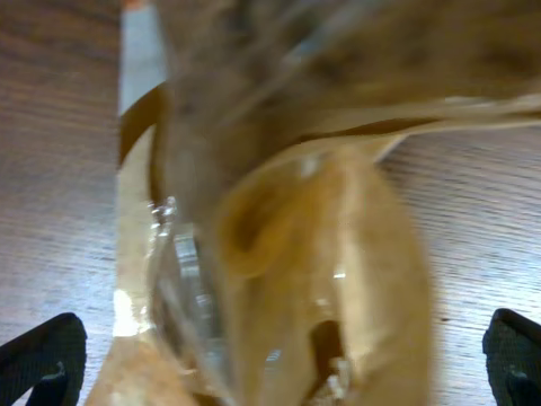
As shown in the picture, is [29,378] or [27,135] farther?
[27,135]

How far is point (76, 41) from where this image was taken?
0.359ft

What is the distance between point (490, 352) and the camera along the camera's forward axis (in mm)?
88

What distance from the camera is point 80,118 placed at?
0.12 metres

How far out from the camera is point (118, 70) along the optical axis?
0.11 meters

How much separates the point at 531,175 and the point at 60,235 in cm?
16.1

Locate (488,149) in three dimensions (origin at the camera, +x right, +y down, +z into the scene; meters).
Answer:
(0.066, -0.016, 0.106)

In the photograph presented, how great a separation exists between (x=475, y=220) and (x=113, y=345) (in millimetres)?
140

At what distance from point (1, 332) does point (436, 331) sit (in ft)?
0.58

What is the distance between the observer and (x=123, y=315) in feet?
0.47

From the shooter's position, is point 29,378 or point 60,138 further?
point 60,138

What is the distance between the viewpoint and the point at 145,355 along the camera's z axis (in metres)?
0.14

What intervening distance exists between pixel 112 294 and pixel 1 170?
0.06 metres

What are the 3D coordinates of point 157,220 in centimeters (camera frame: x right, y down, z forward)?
(-3.6, 0.6, 12.1)

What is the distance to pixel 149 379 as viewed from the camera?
13.1 cm

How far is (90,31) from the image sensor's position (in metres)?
0.11

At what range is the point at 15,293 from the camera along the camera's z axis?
151 mm

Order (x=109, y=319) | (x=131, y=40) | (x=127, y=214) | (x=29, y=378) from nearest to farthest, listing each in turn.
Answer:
(x=29, y=378), (x=131, y=40), (x=127, y=214), (x=109, y=319)

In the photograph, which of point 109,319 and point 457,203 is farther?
point 109,319

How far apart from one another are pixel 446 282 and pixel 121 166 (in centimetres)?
11.6

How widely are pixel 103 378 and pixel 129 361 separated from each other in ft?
0.04

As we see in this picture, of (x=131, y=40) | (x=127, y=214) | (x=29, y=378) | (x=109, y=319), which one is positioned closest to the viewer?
(x=29, y=378)

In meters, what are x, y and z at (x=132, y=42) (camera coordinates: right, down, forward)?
(-0.038, -0.044, 0.104)
